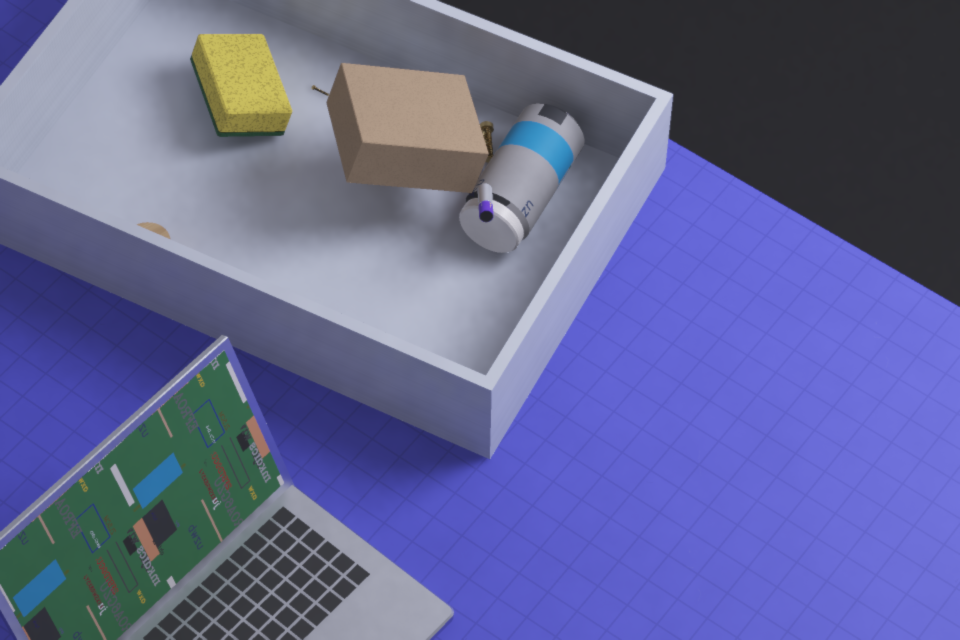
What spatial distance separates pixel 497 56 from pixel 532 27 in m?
1.177

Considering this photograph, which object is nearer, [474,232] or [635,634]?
[635,634]

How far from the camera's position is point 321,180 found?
113.02 inches

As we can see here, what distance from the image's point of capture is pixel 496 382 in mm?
2591

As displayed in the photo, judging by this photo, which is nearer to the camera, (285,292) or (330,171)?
(285,292)

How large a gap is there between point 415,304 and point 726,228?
331 mm

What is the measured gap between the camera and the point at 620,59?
399.2cm

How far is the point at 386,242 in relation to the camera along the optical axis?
9.273 ft

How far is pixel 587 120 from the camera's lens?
2.869 metres

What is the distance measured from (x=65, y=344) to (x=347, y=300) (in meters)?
0.282

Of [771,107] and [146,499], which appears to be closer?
[146,499]

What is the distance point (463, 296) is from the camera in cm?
278.9

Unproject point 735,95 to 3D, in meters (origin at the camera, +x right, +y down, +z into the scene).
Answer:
(0.362, -0.318, 3.956)

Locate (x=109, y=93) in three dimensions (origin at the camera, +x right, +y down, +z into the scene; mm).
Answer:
(-389, -238, 2933)

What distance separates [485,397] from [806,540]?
33.4 centimetres

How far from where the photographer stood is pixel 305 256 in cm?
281.5

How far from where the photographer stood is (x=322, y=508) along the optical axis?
263.6cm

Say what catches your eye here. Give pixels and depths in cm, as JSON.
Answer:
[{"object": "jar", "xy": [523, 176], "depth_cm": 278.7}, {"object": "battery", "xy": [485, 202], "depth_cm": 273.8}]
